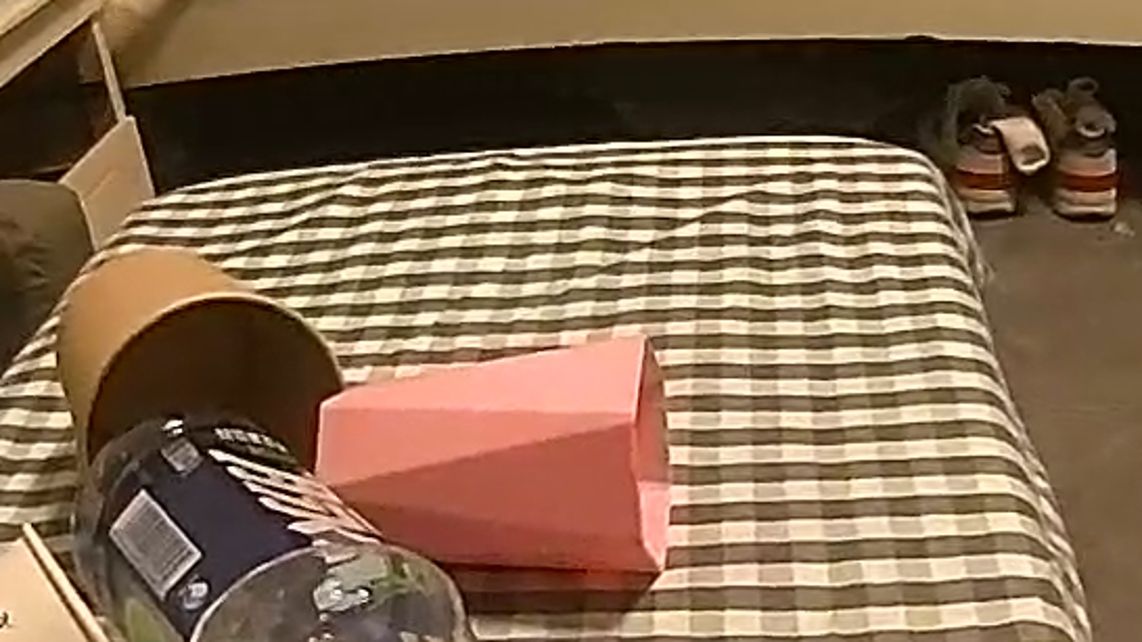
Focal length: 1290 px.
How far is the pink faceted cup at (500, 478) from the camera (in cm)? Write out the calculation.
Actual size ≈ 6.1 cm
Endpoints: (478, 362), (518, 573)
Size in the image = √((518 − 478)² + (573 − 362)²) = 215 px
Depth = focal length × actual size ÷ size in the image = 1290 × 6.1 ÷ 215 = 36.6 cm
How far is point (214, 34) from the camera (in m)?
1.46
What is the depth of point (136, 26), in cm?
142.4
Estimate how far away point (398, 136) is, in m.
1.76
